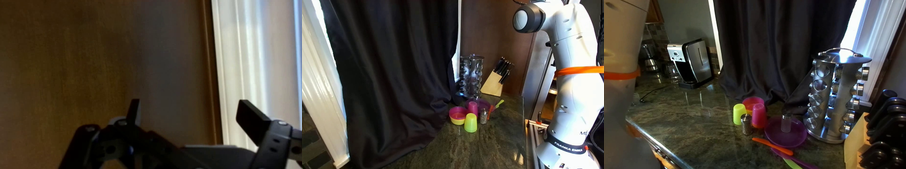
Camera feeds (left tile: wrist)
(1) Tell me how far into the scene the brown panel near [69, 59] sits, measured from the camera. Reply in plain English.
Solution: The estimated depth of the brown panel near [69, 59] from the camera is 211 millimeters.
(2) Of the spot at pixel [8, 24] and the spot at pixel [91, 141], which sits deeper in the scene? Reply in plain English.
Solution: From the camera's viewpoint, the farther of the spot at pixel [8, 24] and the spot at pixel [91, 141] is the spot at pixel [8, 24].
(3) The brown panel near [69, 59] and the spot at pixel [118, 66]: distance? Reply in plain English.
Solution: The spot at pixel [118, 66] lies at a distance from the brown panel near [69, 59] of about 60 millimeters.
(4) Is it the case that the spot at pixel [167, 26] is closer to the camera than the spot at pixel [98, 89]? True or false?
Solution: false
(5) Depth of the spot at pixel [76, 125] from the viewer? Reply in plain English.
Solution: From the lens, the spot at pixel [76, 125] is about 215 millimeters away.
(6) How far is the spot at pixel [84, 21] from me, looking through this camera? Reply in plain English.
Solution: The distance from the camera to the spot at pixel [84, 21] is 220 millimeters.
